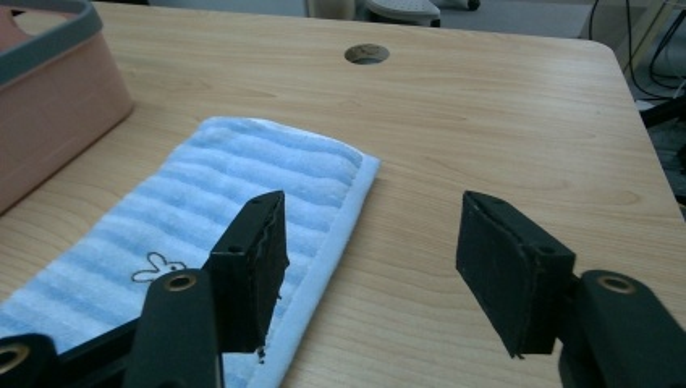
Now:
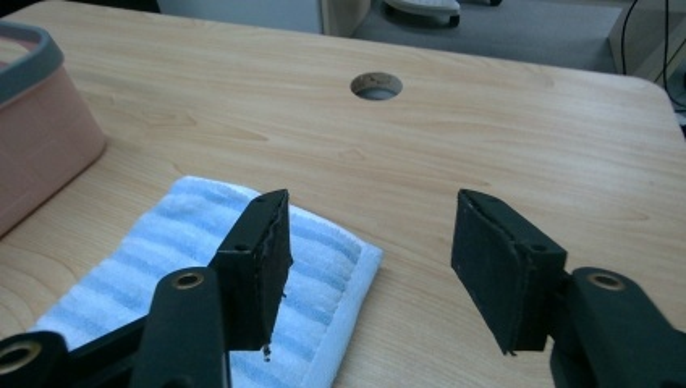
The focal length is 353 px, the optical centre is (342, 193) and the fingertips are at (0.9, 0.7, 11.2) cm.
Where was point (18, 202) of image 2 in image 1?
[66, 145]
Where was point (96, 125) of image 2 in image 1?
[125, 87]
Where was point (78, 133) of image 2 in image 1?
[113, 90]
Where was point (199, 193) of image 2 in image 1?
[225, 125]
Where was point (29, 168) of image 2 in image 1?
[76, 116]
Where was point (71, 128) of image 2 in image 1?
[108, 85]
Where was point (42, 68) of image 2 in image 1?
[85, 31]
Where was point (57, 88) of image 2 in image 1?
[96, 49]
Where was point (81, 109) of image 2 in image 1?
[115, 70]
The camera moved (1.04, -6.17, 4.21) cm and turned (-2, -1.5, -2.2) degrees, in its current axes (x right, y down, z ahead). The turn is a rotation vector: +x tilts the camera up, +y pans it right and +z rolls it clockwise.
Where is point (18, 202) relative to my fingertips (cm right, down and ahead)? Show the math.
Match in image 1: (66, 145)
Lens distortion: small
Without the rotation = (66, 145) rotated by (2, 1.5, 2.2) degrees = (81, 123)
Disparity in y = 123 - 202 = -79 px
Pixels from centre = 123 - 193 = -70 px
Depth = (focal length · move down - pixels from centre · move ahead) / disparity = (353 · (-6.17) - (-70) · 4.21) / (-79) = (-2178.01 - (-294.7)) / (-79) = -1883.31 / (-79) = 23.8 cm
Right of the camera ≈ -22.1 cm
Down from the camera ≈ 0.6 cm
Offset = (right, down, depth) - fingertips = (-22.1, 0.6, 23.8) - (0.9, 0.7, 11.2) = (-23.0, -0.1, 12.6) cm
Would the fingertips close on that exact spot? no
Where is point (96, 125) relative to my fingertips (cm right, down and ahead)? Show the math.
Match in image 1: (125, 87)
Lens distortion: small
Without the rotation = (125, 87) rotated by (2, 1.5, 2.2) degrees = (140, 67)
Disparity in y = 67 - 125 = -58 px
Pixels from centre = 67 - 193 = -126 px
Depth = (focal length · move down - pixels from centre · move ahead) / disparity = (353 · (-6.17) - (-126) · 4.21) / (-58) = (-2178.01 - (-530.46)) / (-58) = -1647.55 / (-58) = 28.4 cm
Right of the camera ≈ -20.0 cm
Down from the camera ≈ -5.6 cm
Offset = (right, down, depth) - fingertips = (-20.0, -5.6, 28.4) - (0.9, 0.7, 11.2) = (-20.9, -6.3, 17.2) cm
Would the fingertips close on that exact spot? no
